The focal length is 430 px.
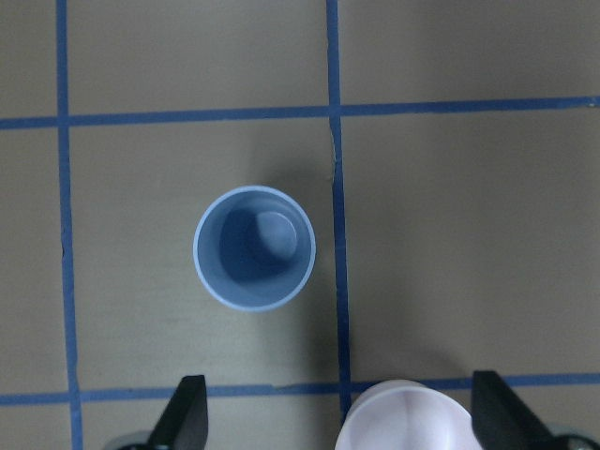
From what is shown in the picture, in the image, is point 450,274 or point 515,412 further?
point 450,274

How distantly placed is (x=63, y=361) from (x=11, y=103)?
23.4 centimetres

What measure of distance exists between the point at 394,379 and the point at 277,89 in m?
0.274

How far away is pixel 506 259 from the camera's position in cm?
38.0

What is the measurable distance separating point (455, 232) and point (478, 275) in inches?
1.69

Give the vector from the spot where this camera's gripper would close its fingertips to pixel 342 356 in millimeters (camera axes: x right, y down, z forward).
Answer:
(23, 57, 223)

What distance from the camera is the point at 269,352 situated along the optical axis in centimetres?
38.4

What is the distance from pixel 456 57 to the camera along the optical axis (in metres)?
0.376

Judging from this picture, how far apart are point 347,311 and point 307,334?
0.041 metres

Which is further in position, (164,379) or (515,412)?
(164,379)

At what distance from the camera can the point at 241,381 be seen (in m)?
0.385

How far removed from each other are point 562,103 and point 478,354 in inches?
9.08

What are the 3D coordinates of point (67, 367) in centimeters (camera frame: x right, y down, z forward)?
(-21.0, 12.5, 38.8)

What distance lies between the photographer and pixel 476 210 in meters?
0.379

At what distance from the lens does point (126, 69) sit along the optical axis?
14.98 inches

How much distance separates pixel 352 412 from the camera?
341 millimetres

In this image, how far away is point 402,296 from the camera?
382 millimetres

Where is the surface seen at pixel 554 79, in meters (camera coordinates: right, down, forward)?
(0.218, -0.128, 0.375)

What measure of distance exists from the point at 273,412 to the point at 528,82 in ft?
1.196

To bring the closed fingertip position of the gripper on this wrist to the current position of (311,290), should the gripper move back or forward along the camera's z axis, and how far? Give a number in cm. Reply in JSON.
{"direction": "forward", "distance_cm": 22.4}

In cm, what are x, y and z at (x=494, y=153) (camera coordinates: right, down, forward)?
(16.7, -6.4, 37.8)

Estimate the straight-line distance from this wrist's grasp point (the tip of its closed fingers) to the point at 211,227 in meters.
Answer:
0.177

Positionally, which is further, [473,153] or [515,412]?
[473,153]

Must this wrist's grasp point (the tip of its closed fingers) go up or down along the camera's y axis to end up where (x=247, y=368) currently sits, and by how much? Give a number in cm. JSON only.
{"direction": "down", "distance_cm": 6.8}

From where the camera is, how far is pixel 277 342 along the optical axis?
384 mm
